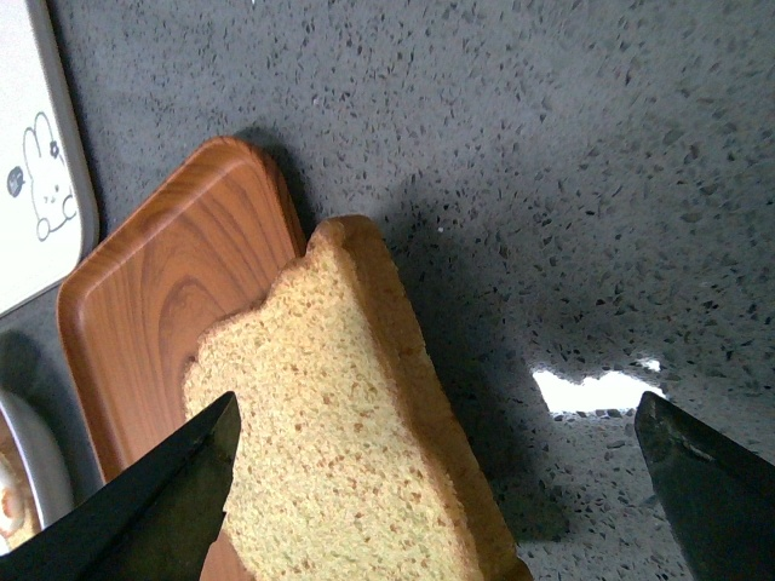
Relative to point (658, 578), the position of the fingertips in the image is higher.
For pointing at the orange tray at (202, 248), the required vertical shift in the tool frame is down.
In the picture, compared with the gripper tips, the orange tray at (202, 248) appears higher.
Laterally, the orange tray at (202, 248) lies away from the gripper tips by 9.3 cm to the left.
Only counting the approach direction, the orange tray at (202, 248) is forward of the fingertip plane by 12.6 cm.
